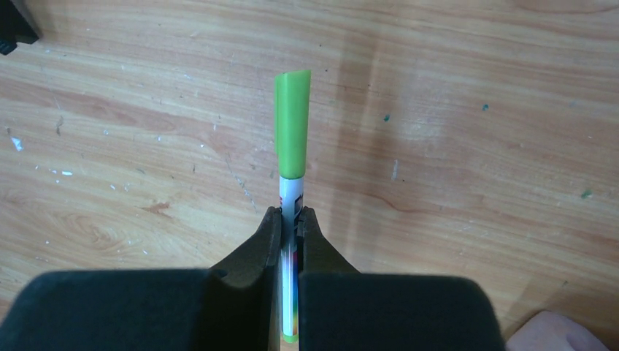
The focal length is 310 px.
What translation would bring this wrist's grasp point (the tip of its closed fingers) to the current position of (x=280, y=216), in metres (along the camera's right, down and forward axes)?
(-0.005, -0.002, -0.018)

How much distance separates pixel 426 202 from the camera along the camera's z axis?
0.172 meters

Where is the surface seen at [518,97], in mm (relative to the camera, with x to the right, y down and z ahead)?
(97, -35, 143)

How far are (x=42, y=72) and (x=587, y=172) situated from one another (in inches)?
12.25

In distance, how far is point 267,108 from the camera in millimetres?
172

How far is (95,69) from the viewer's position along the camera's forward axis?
0.187 m

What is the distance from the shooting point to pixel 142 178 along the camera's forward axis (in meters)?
0.210

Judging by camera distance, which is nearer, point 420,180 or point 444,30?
point 444,30

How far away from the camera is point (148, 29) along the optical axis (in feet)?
0.559

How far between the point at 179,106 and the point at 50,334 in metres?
0.169

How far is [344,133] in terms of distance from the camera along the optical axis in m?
0.168

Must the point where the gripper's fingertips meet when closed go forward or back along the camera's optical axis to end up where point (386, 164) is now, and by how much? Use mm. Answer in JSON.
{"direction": "forward", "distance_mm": 20}

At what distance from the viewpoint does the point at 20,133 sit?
220 millimetres

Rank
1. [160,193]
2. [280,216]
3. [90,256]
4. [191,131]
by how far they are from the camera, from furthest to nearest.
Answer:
[90,256], [160,193], [191,131], [280,216]

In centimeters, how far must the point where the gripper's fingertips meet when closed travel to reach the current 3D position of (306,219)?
2.4

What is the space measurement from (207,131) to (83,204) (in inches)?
4.98

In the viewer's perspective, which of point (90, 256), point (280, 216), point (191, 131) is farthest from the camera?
point (90, 256)

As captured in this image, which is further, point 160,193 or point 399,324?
point 160,193

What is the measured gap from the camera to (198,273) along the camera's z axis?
36mm

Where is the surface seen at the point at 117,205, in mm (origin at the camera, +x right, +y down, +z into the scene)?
(-136, 23, 225)

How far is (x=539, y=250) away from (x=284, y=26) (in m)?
0.178

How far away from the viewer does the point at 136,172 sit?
0.686 ft

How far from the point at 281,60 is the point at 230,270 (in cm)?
11.8

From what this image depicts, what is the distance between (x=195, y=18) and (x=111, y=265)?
203mm

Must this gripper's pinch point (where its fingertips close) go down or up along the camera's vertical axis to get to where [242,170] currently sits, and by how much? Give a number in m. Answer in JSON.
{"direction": "up", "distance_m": 0.022}

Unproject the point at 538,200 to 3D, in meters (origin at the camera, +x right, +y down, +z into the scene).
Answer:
(0.118, 0.014, 0.158)

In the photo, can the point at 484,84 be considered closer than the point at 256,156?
Yes
